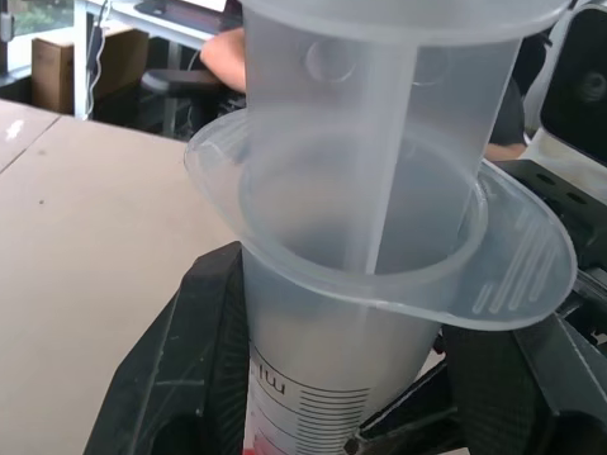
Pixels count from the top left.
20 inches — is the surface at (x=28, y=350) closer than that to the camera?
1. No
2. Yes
2. Yes

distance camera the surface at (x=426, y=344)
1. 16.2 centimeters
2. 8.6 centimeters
2. 8.6 centimeters

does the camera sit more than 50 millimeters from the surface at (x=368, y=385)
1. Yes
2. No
1. Yes

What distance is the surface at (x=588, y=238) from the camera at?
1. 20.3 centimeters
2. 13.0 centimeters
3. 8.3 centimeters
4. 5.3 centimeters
2. 13.0 centimeters

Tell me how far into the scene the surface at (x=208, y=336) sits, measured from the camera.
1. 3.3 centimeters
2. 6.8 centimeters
2. 6.8 centimeters

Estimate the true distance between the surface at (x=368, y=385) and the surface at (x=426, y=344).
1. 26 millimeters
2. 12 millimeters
2. 12 millimeters

